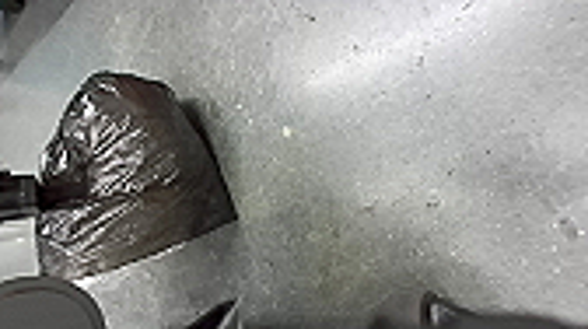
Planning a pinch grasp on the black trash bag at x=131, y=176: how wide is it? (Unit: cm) Around 24.4 cm
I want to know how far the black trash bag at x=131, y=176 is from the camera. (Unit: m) Around 0.452 m
